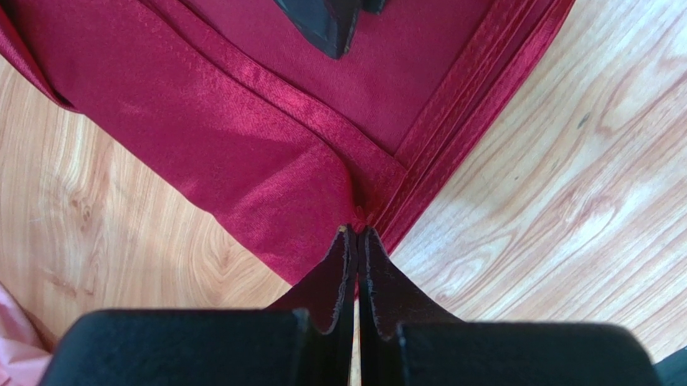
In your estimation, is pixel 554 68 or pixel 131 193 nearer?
pixel 554 68

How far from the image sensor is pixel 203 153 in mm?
189

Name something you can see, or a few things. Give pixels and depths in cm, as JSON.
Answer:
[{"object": "napkin", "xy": [237, 126], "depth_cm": 17.6}]

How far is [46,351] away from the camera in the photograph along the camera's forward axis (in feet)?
1.212

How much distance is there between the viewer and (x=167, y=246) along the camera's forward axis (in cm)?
24.2

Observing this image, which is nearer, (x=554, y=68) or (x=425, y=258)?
(x=554, y=68)

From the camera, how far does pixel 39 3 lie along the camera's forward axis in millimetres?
195

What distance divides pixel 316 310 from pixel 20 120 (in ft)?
0.887

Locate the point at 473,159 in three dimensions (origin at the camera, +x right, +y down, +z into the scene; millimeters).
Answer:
(47, -12, 145)

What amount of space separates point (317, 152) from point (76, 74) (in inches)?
5.27

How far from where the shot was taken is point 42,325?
0.358 meters

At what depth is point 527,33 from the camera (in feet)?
0.393

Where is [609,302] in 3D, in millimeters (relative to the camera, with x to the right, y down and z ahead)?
(98, 40, 145)

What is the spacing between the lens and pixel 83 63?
0.648 ft

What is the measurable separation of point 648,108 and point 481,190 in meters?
0.057

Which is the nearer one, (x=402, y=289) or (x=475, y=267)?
(x=402, y=289)

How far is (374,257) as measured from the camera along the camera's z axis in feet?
0.366

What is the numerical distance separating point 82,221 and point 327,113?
20.4 centimetres
